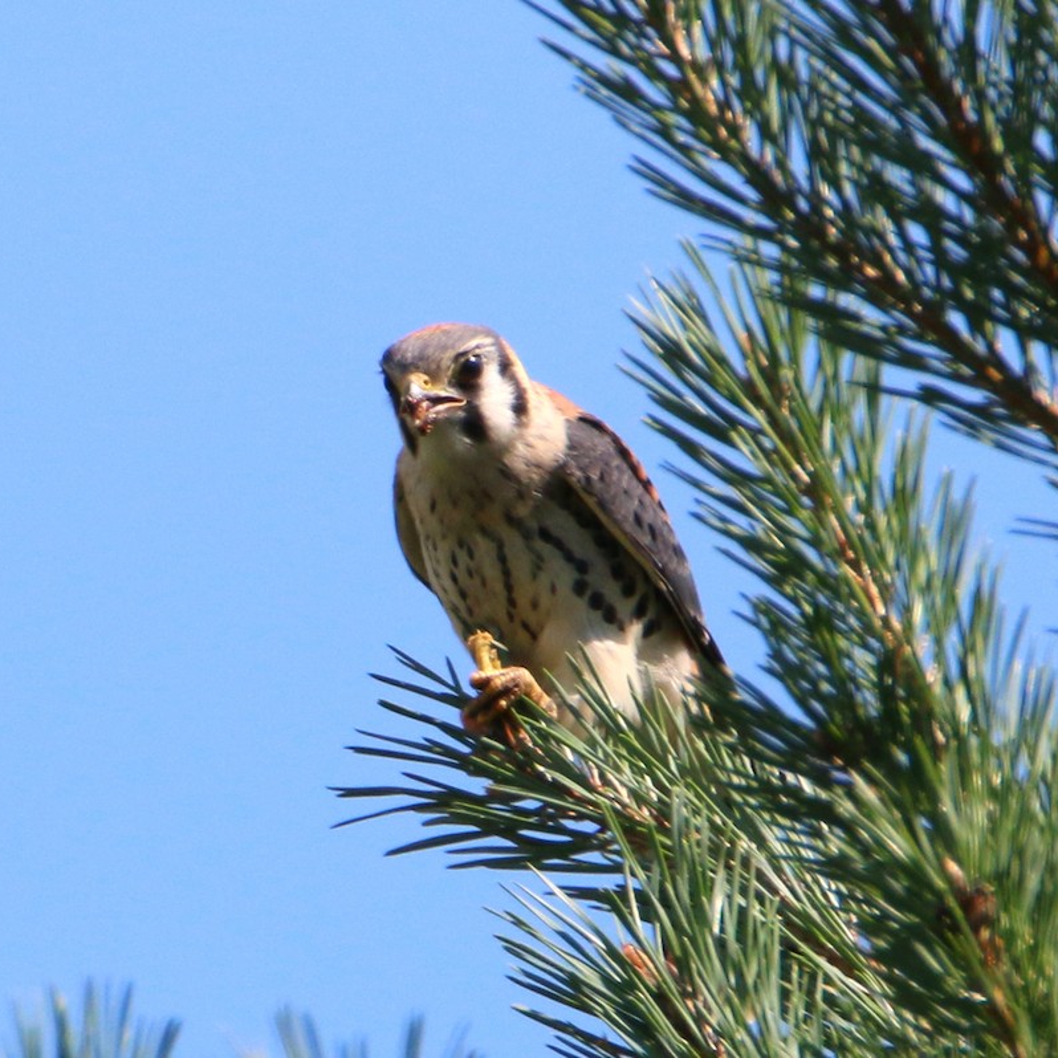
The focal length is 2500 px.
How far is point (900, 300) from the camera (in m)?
0.524
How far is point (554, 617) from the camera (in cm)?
87.9
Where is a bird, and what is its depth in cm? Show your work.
Position in the image: (537, 533)
Edges: (410, 333), (635, 715)
Span in pixels = √((635 − 410)² + (715 − 333)²) = 443 px
Real span ≈ 16.0 cm
Depth = focal length × real span ÷ span in pixels = 2500 × 16.0 ÷ 443 = 90.3 cm
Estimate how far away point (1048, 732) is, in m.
0.515
